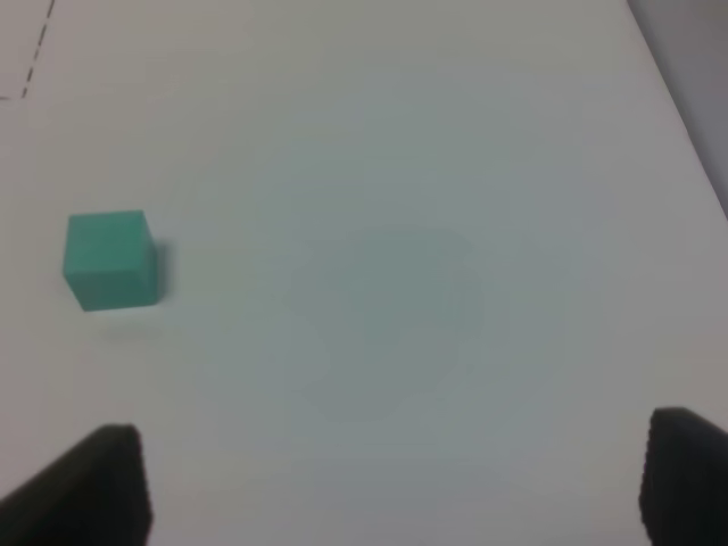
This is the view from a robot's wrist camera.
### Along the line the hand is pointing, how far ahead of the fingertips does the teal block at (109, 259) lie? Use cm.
26.1 cm

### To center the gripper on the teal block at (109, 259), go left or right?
left

